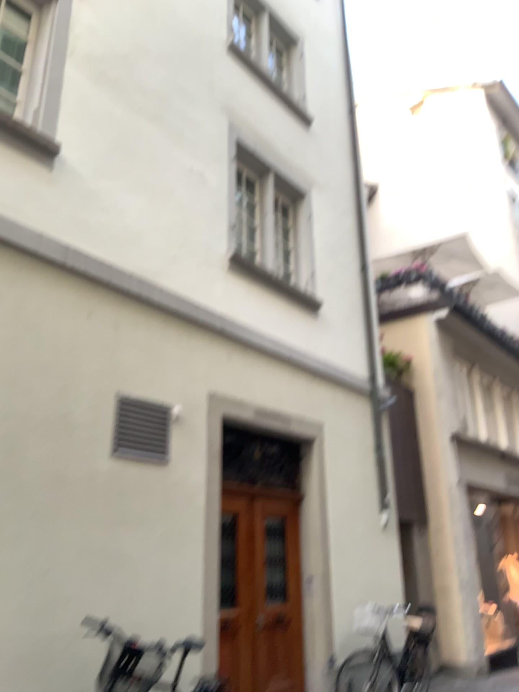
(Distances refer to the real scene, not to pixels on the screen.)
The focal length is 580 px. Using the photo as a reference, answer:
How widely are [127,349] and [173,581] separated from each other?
1903 mm

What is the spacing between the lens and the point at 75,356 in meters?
4.40

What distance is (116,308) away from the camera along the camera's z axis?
4832 mm

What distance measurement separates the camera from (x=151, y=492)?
184 inches

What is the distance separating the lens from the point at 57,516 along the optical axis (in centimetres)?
397

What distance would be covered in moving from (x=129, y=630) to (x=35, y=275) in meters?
2.66

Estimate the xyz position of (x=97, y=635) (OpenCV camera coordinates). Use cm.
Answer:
(-110, 197, 394)

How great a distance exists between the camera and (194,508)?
4992mm

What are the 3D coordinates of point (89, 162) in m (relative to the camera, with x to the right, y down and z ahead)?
(-1.45, -1.54, 4.96)

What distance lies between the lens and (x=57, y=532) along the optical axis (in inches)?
155

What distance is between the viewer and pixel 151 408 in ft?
16.0

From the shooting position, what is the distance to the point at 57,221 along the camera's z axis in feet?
14.9

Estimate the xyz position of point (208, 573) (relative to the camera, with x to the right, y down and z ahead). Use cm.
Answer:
(-45, 195, 497)

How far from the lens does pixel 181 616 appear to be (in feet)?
15.3
